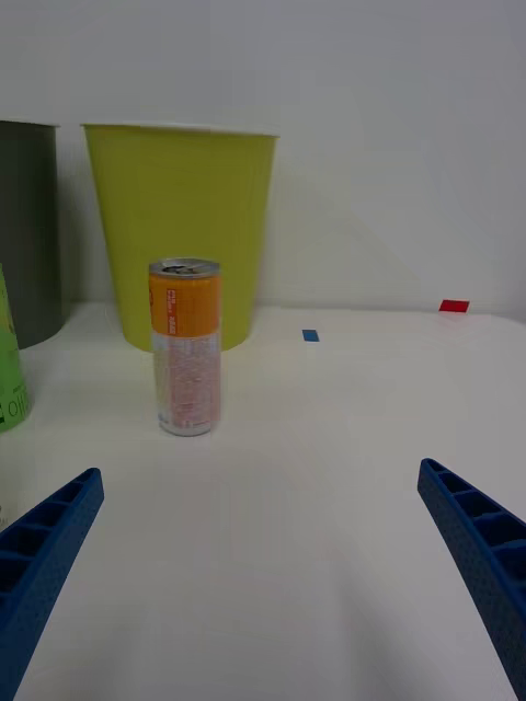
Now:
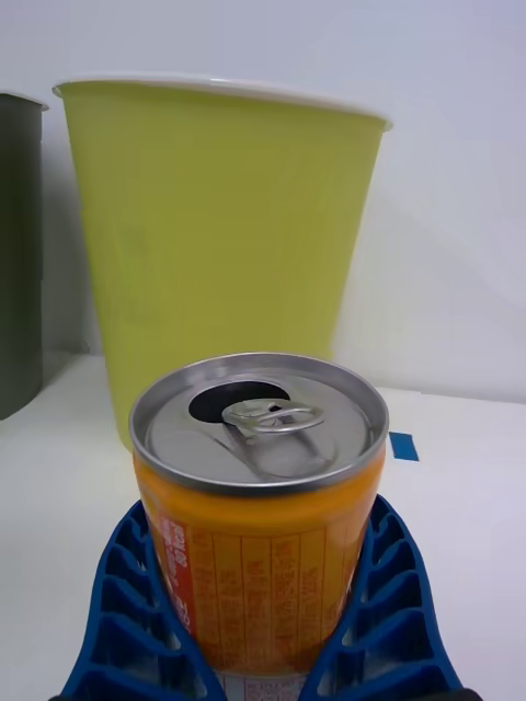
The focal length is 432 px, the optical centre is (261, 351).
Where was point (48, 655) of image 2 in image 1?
[126, 419]
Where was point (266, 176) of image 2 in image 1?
[211, 172]
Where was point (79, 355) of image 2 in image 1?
[81, 303]
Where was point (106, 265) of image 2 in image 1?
[120, 227]
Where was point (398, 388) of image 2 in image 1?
[310, 307]
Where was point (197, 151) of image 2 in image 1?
[173, 161]
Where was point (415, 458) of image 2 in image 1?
[317, 340]
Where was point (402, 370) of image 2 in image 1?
[312, 294]
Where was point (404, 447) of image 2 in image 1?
[311, 335]
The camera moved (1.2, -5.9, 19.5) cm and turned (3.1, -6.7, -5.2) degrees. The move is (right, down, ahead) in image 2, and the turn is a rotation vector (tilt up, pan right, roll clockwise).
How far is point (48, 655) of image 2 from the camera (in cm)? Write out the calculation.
Match in image 1: (126, 419)
Lens distortion: small
Without the rotation = (126, 419) rotated by (-3.1, 6.7, 5.2) degrees = (172, 431)
Disparity in y = 431 − 655 = -224 px
Pixels from centre = 431 − 351 = 80 px
Depth = (focal length × move down − pixels from centre × move ahead) ÷ disparity = (432 × (-5.9) − 80 × 19.5) ÷ (-224) = (-2548.8 − 1560) ÷ (-224) = -4108.8 ÷ (-224) = 18.3 cm
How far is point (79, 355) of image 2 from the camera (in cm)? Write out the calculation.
Match in image 1: (81, 303)
Lens distortion: small
Without the rotation = (81, 303) rotated by (-3.1, 6.7, 5.2) degrees = (142, 315)
Disparity in x = 142 − 79 = 63 px
Pixels from centre = 142 − 261 = -119 px
Depth = (focal length × move right − pixels from centre × move ahead) ÷ disparity = (432 × 1.2 − (-119) × 19.5) ÷ 63 = (518.4 − (-2320.5)) ÷ 63 = 2838.9 ÷ 63 = 45.1 cm
